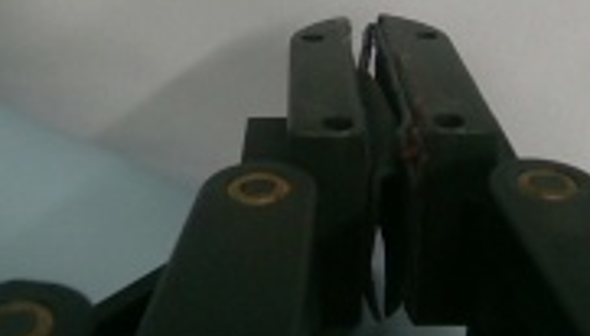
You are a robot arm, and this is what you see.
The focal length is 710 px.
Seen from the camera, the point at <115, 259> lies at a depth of 3.8in.
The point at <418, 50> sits 3.7in from the camera.
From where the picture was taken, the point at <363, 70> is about 4.2in away.
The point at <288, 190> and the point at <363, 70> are 1.4in apart.
